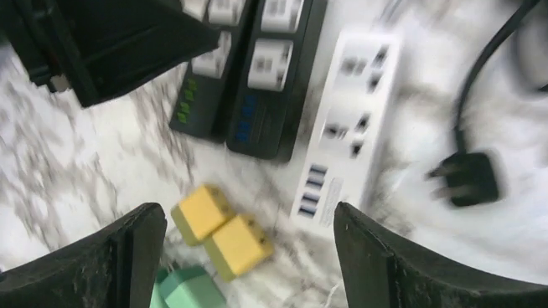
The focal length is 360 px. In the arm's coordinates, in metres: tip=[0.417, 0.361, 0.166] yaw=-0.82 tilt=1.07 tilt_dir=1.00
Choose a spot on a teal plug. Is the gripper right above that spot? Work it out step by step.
Teal plug: at (194, 300)
Spot straight below the gripper: (338, 212)
Offset right in the image ~ -0.112 m
Offset up in the image ~ -0.070 m
Image right, in the arm's axes = (cos(yaw), sin(yaw)) = (cos(-0.82), sin(-0.82)) = (0.682, -0.731)
Image up, in the arm's axes = (-sin(yaw), cos(yaw)) = (0.731, 0.682)
Move = offset right * image right + offset up * image up = -0.112 * (0.682, -0.731) + (-0.070) * (0.731, 0.682) = (-0.128, 0.034) m
Target = tip + move = (0.417, 0.361) + (-0.128, 0.034) = (0.289, 0.395) m
Length of the move = sqrt((-0.128)**2 + 0.034**2) = 0.132 m
Lined up (within 0.02 m)? 0.132 >= 0.02, so no
